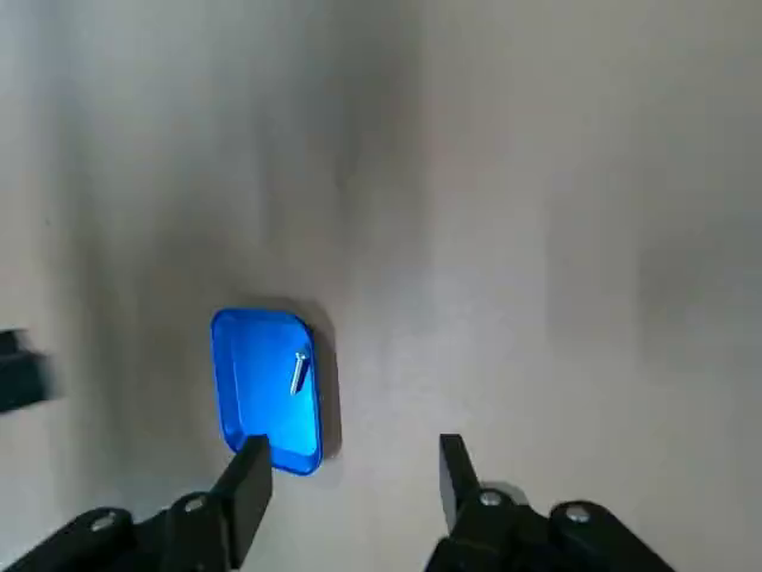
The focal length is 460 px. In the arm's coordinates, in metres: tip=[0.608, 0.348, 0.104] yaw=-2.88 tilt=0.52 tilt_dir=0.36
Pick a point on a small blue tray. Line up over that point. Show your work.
Small blue tray: at (260, 346)
Where the gripper would land: (463, 363)
Gap right in the image: about -0.141 m
Gap up in the image: about -0.009 m (measured in the arm's xy plane; from this camera angle, the point appears above the landing spot)
Image right, in the arm's axes = (cos(yaw), sin(yaw)) = (cos(-2.88), sin(-2.88)) = (-0.966, -0.259)
Image up, in the arm's axes = (-sin(yaw), cos(yaw)) = (0.259, -0.966)
Move = gap right * image right + gap up * image up = -0.141 * (-0.966, -0.259) + (-0.009) * (0.259, -0.966) = (0.134, 0.045) m
Goal = tip + move = (0.608, 0.348) + (0.134, 0.045) = (0.742, 0.393) m
Length of the move = sqrt(0.134^2 + 0.045^2) = 0.141 m
Lined up already (within 0.02 m)? 0.141 >= 0.02, so no
